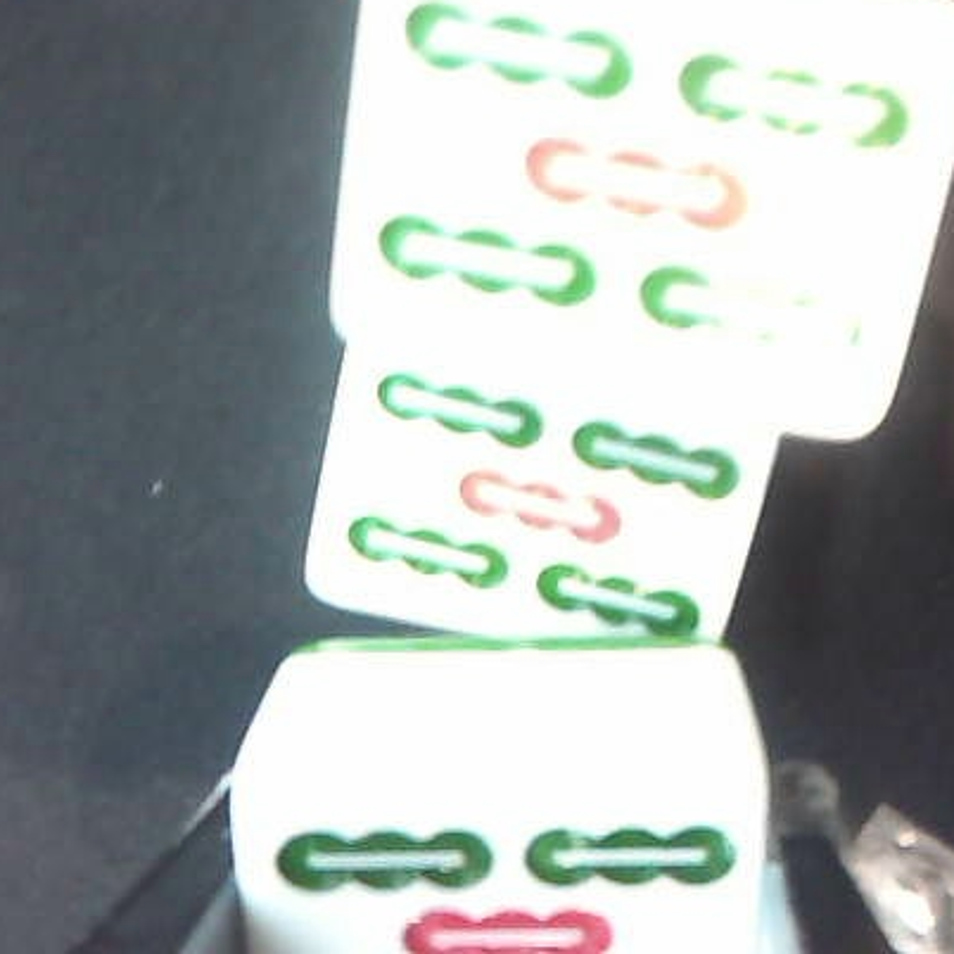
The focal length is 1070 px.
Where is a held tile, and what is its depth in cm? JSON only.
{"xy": [497, 765], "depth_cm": 9.0}
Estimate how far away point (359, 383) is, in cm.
10.9
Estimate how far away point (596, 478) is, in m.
0.11
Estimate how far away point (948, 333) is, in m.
0.12
